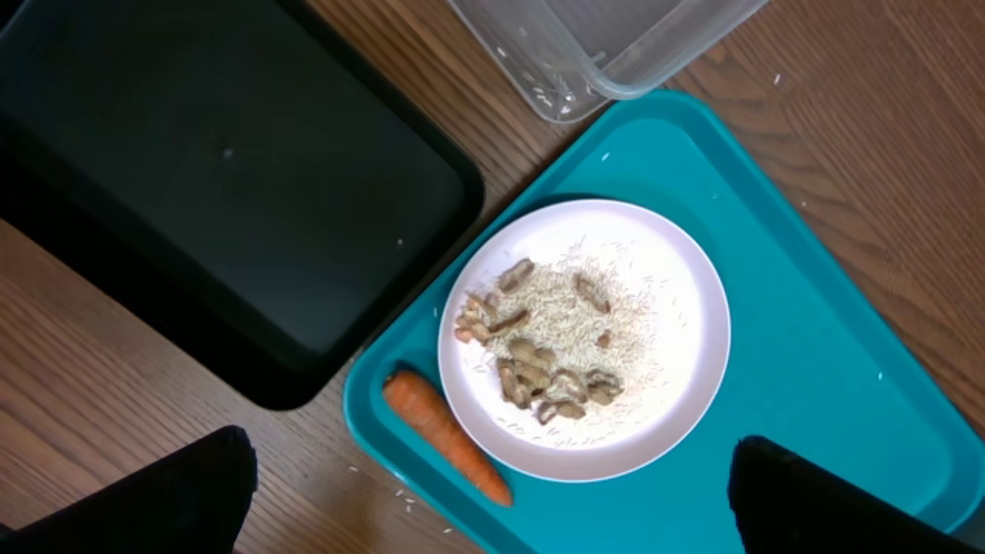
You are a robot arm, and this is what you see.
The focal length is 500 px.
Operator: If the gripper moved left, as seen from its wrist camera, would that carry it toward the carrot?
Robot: yes
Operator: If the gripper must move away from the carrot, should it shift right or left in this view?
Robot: right
